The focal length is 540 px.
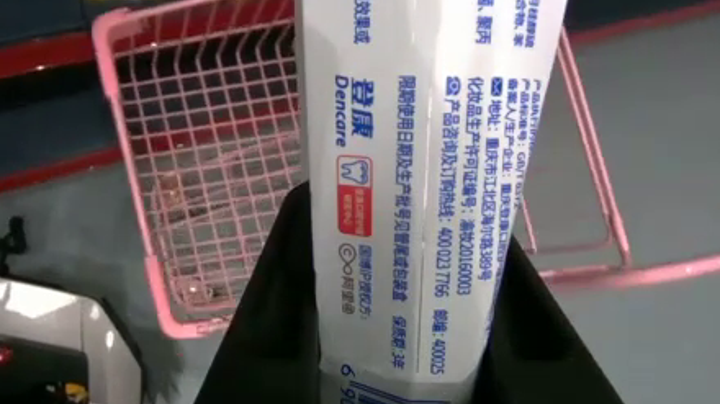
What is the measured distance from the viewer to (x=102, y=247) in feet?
3.568

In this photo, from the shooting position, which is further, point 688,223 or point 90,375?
point 688,223

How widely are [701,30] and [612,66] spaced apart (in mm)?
315

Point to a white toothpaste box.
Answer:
(431, 118)

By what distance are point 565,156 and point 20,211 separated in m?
1.302

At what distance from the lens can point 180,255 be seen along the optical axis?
1103 millimetres

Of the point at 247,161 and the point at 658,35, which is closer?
the point at 247,161

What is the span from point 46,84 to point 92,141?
0.456 ft

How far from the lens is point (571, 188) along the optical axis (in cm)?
143.7

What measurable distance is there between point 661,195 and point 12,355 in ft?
5.224

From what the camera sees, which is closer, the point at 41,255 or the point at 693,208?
the point at 41,255

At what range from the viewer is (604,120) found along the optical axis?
1.481 metres

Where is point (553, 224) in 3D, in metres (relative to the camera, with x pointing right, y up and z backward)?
(0.506, -0.063, -1.416)

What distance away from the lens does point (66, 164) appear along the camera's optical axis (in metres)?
1.038

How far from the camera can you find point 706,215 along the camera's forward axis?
1561mm

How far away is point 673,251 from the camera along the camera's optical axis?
5.005 ft

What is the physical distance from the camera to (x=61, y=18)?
0.669 metres

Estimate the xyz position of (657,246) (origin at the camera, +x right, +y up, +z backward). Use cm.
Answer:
(82.9, -12.6, -151.5)
